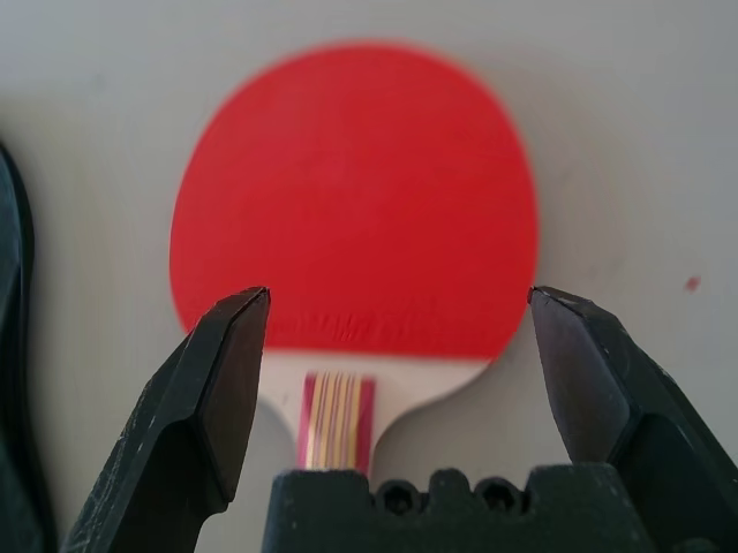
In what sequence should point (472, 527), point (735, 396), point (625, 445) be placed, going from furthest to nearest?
1. point (735, 396)
2. point (625, 445)
3. point (472, 527)

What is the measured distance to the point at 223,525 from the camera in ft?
0.550

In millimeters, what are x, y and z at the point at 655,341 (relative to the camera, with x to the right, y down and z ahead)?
(112, 25, 172)

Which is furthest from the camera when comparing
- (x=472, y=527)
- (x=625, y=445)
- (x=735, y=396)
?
(x=735, y=396)

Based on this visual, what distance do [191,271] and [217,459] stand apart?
10.9 centimetres

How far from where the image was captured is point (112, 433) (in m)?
0.182

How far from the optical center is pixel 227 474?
8.5 cm

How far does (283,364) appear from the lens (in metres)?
0.166

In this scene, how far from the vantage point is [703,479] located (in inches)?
2.56

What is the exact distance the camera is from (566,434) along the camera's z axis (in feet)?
0.322

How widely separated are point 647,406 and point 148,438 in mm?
79

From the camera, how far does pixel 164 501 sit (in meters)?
0.069

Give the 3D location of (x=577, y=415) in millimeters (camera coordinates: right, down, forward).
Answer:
(45, 29, 94)

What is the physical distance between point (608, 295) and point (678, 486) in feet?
0.400

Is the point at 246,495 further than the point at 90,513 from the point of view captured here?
Yes

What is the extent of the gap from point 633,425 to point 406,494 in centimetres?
4.1

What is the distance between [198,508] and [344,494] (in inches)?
1.39

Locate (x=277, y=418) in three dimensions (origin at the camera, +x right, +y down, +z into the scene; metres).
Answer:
(-0.033, 0.055, 0.177)

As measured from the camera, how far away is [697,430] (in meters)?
0.069

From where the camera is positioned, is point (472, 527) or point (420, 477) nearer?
point (472, 527)

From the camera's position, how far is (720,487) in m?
0.063
